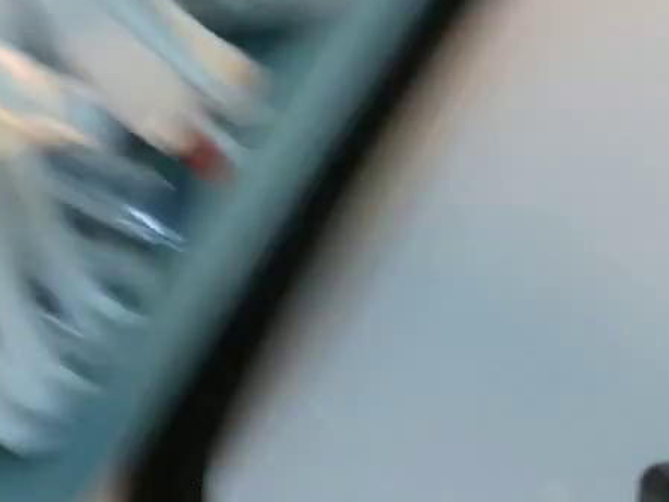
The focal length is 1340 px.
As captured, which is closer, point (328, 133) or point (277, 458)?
point (328, 133)

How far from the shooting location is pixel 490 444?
337 mm

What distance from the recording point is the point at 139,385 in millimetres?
274

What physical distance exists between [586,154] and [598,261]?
2.7 cm

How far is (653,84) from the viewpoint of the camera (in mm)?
344

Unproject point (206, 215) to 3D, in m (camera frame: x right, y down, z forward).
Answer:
(-0.027, -0.007, 0.280)

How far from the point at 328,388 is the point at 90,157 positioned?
0.274ft

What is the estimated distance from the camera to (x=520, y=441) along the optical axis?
0.336 meters

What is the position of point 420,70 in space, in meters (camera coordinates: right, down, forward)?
(0.023, -0.048, 0.355)

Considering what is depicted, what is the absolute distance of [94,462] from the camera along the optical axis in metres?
0.272

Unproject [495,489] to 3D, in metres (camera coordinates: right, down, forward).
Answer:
(0.039, 0.058, 0.335)

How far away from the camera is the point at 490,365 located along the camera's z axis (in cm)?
34.0

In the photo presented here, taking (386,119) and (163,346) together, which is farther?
(386,119)

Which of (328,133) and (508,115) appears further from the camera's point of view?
(508,115)

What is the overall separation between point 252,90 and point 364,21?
50 millimetres

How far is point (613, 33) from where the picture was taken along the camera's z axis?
1.132 feet

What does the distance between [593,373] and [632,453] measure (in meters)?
0.021

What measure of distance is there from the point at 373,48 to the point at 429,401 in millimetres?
99

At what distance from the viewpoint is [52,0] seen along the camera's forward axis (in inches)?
13.14

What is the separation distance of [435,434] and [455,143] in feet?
0.242

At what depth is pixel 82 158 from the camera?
329 mm
